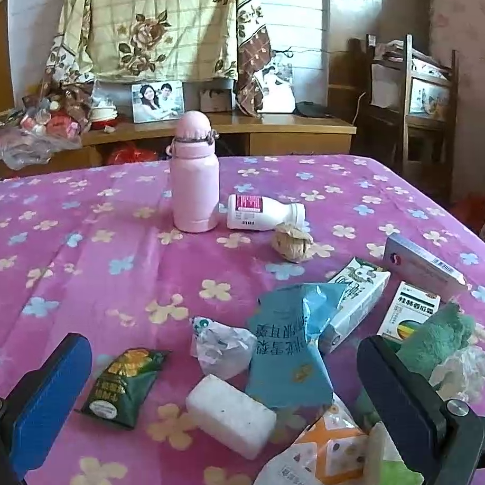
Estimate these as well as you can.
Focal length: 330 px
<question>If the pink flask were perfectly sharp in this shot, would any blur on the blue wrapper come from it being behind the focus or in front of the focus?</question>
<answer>in front of the focus</answer>
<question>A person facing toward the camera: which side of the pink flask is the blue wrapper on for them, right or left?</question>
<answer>left</answer>
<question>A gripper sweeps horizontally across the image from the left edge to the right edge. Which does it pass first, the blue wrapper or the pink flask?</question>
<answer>the pink flask</answer>
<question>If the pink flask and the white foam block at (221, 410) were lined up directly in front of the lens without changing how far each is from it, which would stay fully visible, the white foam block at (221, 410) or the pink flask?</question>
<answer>the white foam block</answer>
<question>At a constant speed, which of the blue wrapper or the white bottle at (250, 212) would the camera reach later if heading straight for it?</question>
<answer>the white bottle</answer>
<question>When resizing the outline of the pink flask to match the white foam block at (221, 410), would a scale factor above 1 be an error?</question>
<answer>yes</answer>
